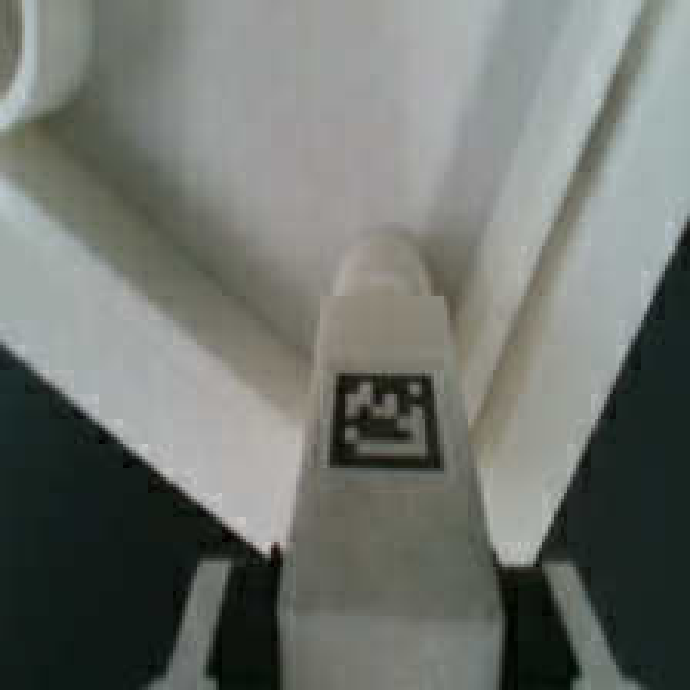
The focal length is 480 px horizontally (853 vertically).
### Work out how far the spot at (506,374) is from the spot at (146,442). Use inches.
4.1in

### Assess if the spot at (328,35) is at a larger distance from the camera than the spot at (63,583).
No

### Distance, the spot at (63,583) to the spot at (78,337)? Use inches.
3.2in

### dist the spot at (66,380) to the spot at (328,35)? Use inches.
3.7in

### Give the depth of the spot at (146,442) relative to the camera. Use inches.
5.6in

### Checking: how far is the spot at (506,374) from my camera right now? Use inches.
5.2in

